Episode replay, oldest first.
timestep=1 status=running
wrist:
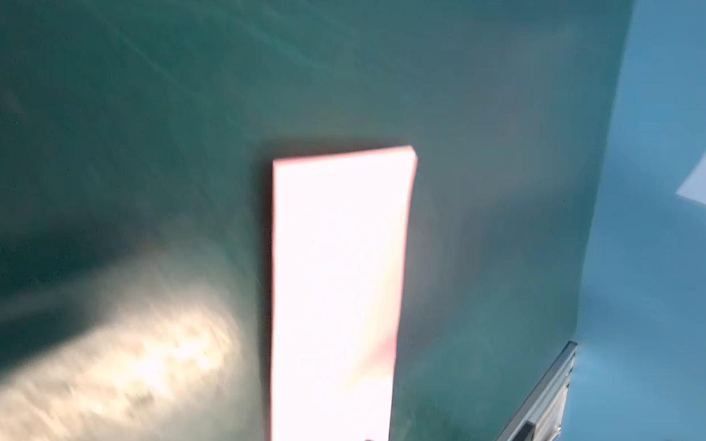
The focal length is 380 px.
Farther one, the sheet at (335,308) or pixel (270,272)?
the sheet at (335,308)
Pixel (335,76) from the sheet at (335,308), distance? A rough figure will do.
10 centimetres
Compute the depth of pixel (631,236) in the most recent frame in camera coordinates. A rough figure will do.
59 centimetres
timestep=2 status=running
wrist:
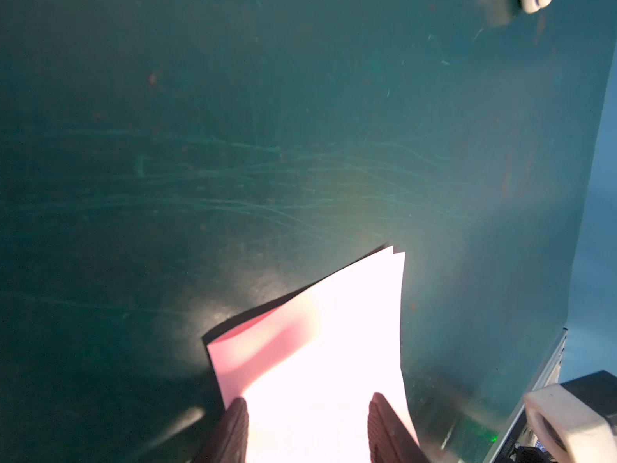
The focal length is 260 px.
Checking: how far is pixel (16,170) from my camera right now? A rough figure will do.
6 centimetres
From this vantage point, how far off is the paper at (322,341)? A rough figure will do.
12 centimetres
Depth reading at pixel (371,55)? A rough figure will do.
11 centimetres
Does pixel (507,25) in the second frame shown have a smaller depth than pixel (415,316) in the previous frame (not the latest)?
yes
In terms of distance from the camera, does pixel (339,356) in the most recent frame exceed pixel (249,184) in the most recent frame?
yes
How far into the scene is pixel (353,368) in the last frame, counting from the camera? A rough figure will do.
13 centimetres
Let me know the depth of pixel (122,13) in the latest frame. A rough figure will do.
6 centimetres
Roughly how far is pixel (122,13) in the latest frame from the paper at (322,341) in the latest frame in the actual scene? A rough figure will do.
12 centimetres
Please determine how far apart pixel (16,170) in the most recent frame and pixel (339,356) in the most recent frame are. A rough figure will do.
12 centimetres
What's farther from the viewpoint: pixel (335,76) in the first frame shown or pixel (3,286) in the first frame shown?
pixel (335,76) in the first frame shown
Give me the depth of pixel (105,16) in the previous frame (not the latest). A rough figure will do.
9 centimetres
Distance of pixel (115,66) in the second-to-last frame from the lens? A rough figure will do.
10 centimetres
